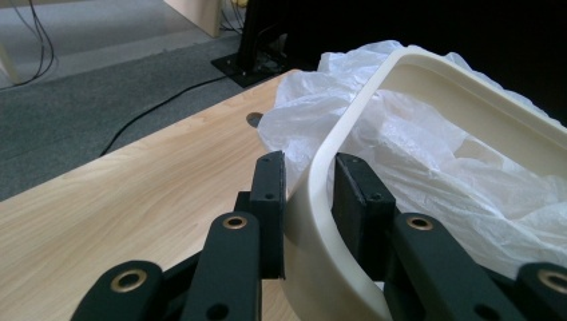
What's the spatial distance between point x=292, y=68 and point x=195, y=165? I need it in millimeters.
1490
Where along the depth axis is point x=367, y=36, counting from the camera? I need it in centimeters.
142.0
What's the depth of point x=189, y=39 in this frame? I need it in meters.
1.934
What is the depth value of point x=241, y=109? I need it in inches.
24.3
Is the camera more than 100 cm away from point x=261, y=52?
yep
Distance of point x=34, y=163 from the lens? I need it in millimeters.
1102
